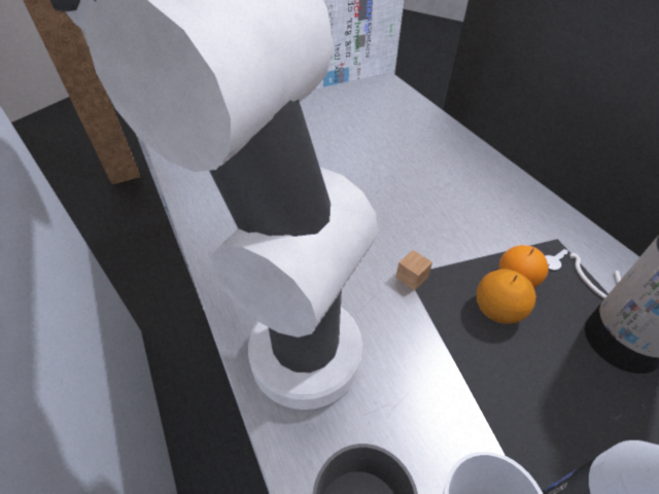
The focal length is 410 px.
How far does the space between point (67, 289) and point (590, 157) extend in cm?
104.1

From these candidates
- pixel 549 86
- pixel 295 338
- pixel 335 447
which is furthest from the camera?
pixel 549 86

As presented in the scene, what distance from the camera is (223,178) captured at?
27.5cm

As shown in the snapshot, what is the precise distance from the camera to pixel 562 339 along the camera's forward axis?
51.4 cm

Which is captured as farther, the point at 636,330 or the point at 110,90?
the point at 636,330

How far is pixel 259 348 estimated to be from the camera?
1.520 ft

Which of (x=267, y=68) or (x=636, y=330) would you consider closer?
(x=267, y=68)

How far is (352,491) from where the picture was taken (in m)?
0.395

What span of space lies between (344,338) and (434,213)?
29.5 centimetres

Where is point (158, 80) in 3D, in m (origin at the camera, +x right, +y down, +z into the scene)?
(-0.092, -0.089, 0.220)

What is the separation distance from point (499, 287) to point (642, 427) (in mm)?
202

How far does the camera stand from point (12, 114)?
80.88 inches

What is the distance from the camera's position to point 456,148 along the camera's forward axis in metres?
0.794

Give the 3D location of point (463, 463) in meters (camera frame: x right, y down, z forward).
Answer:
(0.111, 0.179, 0.340)

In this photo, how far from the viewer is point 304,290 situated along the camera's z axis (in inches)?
11.40

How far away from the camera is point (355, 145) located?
31.45 inches

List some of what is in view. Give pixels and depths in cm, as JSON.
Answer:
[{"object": "cube", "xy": [413, 270], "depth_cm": 54.5}]

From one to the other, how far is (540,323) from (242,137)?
46.5cm
